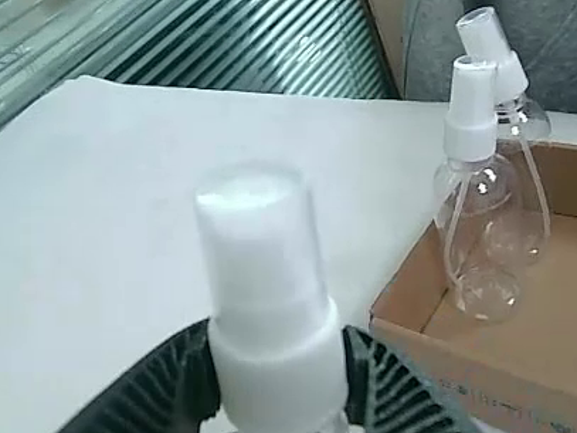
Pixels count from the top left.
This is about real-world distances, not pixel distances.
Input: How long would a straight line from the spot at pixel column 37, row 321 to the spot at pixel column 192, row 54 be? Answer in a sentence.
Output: As the crow flies, the spot at pixel column 37, row 321 to the spot at pixel column 192, row 54 is 25.1 in.
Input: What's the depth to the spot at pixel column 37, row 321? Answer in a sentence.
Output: The spot at pixel column 37, row 321 sits 18.4 in from the camera.
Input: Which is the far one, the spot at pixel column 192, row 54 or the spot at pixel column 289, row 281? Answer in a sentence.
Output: Depth comparison of the spot at pixel column 192, row 54 and the spot at pixel column 289, row 281: the farther is the spot at pixel column 192, row 54.
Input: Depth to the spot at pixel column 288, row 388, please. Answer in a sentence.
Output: The z-distance from the camera to the spot at pixel column 288, row 388 is 4.6 in.
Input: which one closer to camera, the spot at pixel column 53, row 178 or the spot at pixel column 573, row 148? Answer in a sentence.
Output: In the depth comparison of the spot at pixel column 53, row 178 and the spot at pixel column 573, row 148, the closer one is the spot at pixel column 573, row 148.
